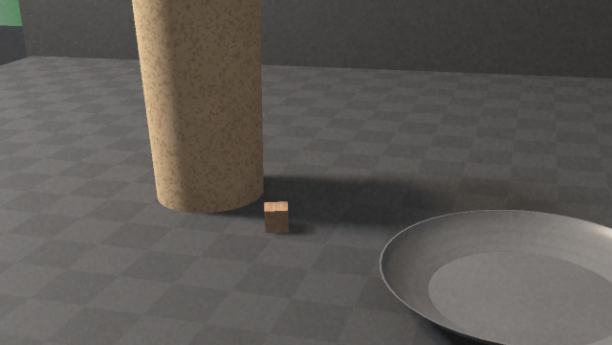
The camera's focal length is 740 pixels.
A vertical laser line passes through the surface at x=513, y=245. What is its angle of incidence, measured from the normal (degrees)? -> 25 degrees
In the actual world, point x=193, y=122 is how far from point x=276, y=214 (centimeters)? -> 10.4 cm
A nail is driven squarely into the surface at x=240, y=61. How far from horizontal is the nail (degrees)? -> 2 degrees
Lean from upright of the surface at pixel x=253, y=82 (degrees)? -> 2 degrees
